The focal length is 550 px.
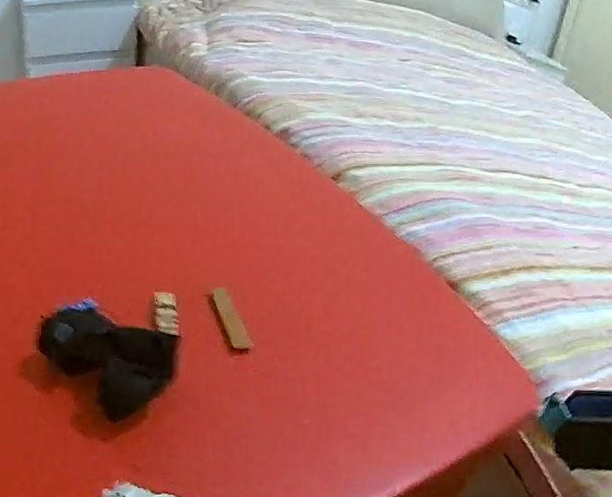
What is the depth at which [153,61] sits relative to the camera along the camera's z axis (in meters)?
1.527

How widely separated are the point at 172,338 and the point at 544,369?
0.394 m

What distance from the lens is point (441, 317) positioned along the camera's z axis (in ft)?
1.385

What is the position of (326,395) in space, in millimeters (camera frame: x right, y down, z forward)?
(13, 88, 325)

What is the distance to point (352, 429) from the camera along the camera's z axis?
0.307 meters

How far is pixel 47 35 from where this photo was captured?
1468 mm

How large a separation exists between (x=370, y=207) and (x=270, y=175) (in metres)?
0.204

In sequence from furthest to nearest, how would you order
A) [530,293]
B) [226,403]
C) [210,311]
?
[530,293]
[210,311]
[226,403]

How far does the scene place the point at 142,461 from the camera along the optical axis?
25.6 centimetres

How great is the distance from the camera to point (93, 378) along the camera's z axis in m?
0.294

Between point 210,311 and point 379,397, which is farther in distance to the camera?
point 210,311

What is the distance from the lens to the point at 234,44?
1.267m

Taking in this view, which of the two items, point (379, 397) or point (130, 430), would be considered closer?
point (130, 430)

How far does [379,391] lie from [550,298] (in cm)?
37.1

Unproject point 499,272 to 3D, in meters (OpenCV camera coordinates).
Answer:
(0.228, 0.018, 0.622)

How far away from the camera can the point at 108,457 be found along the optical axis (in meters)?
0.253

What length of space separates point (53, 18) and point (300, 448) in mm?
1602
